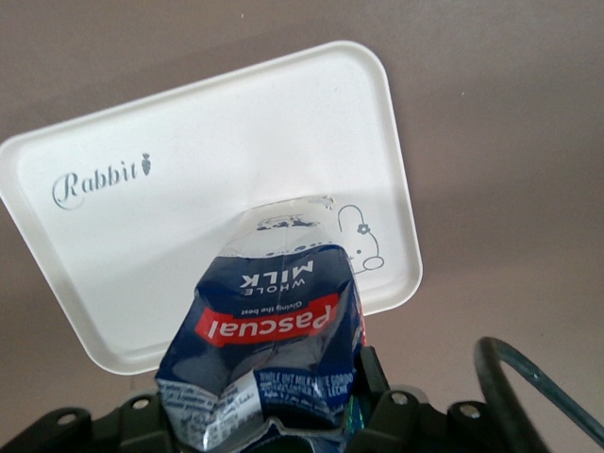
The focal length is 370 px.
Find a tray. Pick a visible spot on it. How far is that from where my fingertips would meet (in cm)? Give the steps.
Where the fingertips would meet: pixel (280, 360), depth ≈ 16.4 cm
Tray: pixel (125, 197), depth ≈ 28.8 cm
Ahead = object depth - fingertip depth = 28.8 - 16.4 = 12.4 cm
Right of the fingertips ≈ -13.1 cm
Down from the fingertips ≈ -8.4 cm
Total distance = sqrt(ahead^2 + right^2 + down^2) = sqrt(12.4^2 + (-13.1)^2 + (-8.4)^2) = 19.9 cm
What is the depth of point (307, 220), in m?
0.229
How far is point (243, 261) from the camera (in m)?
0.186
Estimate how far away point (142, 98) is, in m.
0.270
